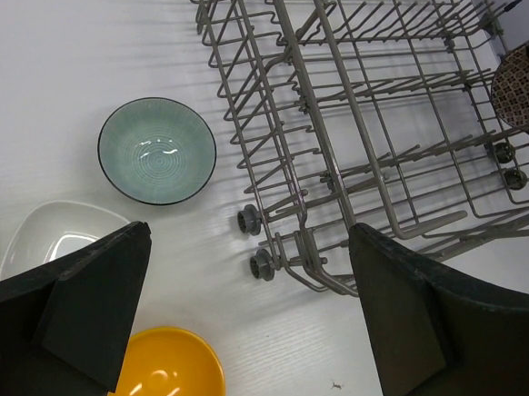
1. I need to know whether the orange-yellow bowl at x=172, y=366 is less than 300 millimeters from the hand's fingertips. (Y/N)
Y
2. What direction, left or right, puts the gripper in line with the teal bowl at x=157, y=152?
left
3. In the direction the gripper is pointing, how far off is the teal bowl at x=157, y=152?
about 0.187 meters
